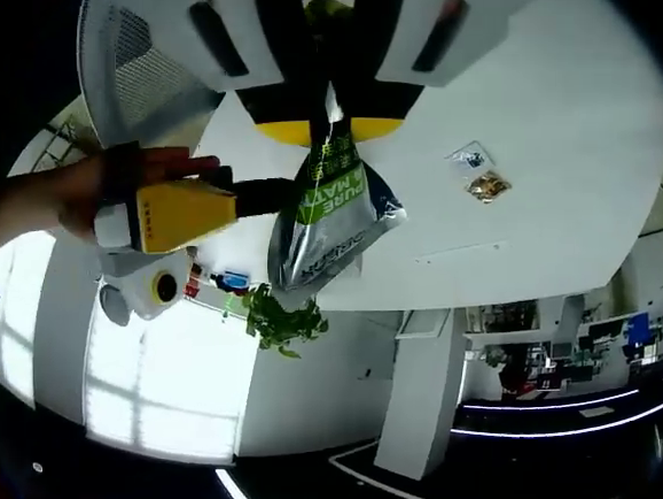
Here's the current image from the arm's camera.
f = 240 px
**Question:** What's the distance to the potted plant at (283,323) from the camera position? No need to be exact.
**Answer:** Estimated at 943 mm.

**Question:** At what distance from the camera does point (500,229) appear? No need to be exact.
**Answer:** 430 mm, roughly.

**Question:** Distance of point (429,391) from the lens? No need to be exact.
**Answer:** 2334 mm from the camera.

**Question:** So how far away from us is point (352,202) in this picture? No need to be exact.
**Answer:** The camera is 119 mm from point (352,202).

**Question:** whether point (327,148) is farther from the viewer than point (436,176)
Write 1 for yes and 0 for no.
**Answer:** 0

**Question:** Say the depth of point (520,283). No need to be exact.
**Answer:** Maybe 660 mm.

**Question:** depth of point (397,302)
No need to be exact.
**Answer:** Roughly 1142 mm.

